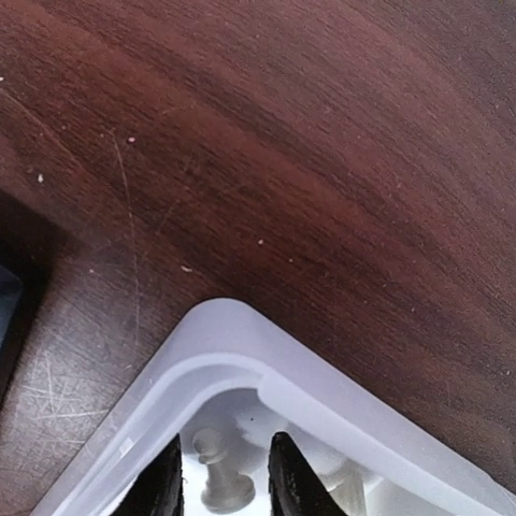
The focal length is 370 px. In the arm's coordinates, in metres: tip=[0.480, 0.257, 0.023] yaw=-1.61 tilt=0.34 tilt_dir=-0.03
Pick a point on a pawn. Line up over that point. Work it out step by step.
Pawn: pixel (228, 493)
Where the gripper would land: (226, 444)
Gap right in the image ≈ 0.001 m
Gap up in the image ≈ -0.018 m
Image right, in the arm's axes = (cos(yaw), sin(yaw)) = (cos(-1.61), sin(-1.61)) = (-0.039, -0.999)
Image up, in the arm's axes = (-sin(yaw), cos(yaw)) = (0.999, -0.039)
Move = gap right × image right + gap up × image up = 0.001 × (-0.039, -0.999) + (-0.018) × (0.999, -0.039) = (-0.018, 0.000) m
Goal = tip + move = (0.480, 0.257) + (-0.018, 0.000) = (0.462, 0.257) m
Distance to move = √((-0.018)² + 0.000²) = 0.018 m
Already lined up (within 0.02 m)? 0.018 < 0.02, so yes
